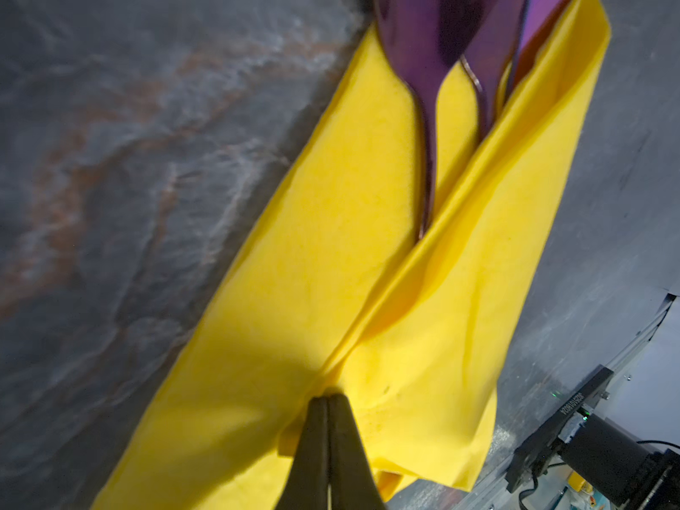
Query: Where along the depth axis is the surface at (340, 409), counting from the camera? Tell me briefly.
Result: 8.4 cm, roughly.
Query: From this vantage point, how far off is the surface at (402, 360)? Tell me briefly.
Result: Looks like 9.8 cm.
Query: Is the surface at (481, 473) out past 34 cm from the camera?
Result: no
Query: Can you tell how far the surface at (205, 313) is from the camera? Tell me briefly.
Result: Maybe 6.3 cm.
